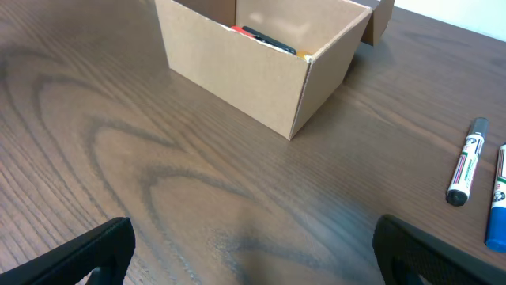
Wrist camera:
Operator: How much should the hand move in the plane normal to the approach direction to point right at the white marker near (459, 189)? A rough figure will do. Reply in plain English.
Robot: Go 19cm to the right and 7cm down.
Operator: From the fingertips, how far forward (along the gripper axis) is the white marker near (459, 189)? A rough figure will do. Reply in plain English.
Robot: Estimated 13cm.
